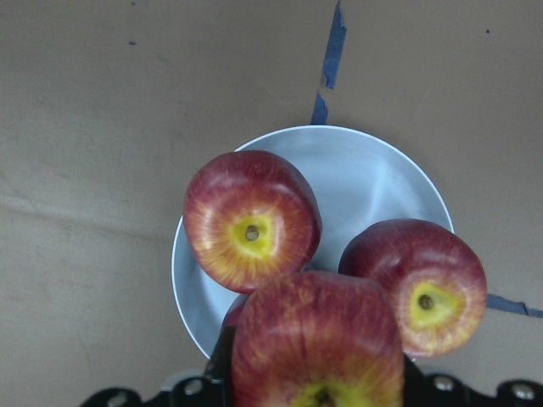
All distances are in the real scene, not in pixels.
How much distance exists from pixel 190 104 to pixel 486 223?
21.3 cm

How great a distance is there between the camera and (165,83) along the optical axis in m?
0.252

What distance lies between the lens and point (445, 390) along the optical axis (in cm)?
10.6

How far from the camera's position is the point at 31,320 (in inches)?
10.79

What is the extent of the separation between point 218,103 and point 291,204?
0.326ft

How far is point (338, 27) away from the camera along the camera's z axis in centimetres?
24.7

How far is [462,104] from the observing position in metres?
0.255

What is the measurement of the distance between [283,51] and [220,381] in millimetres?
202

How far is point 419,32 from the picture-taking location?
24.8 centimetres

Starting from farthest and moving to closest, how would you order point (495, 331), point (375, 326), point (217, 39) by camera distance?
1. point (495, 331)
2. point (217, 39)
3. point (375, 326)

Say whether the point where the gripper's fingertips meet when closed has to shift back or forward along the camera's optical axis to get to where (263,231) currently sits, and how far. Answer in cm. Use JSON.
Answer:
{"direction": "forward", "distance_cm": 3.6}

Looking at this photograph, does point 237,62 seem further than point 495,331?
No

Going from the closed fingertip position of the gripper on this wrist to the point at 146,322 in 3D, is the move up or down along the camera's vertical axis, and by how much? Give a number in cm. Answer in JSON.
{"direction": "down", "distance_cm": 2.5}

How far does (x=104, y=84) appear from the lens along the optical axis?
0.825ft

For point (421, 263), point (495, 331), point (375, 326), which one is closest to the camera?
point (375, 326)

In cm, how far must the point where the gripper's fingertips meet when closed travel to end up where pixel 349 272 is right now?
7.5

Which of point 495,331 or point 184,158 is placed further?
point 495,331

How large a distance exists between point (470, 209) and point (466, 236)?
0.74 inches

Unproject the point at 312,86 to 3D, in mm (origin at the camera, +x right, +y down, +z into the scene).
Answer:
(23, -73, 252)

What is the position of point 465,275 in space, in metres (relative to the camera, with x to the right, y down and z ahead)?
(0.096, 0.038, 0.199)

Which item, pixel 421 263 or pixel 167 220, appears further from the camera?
pixel 167 220

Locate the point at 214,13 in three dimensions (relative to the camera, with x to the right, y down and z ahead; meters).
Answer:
(-0.039, -0.117, 0.246)

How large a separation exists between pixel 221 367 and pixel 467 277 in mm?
140

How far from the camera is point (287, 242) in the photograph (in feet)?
0.644

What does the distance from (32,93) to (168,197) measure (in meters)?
0.109

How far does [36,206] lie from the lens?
26.3 cm

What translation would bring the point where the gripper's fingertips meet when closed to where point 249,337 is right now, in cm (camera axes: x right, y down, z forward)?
(-1.9, -1.7, -3.7)
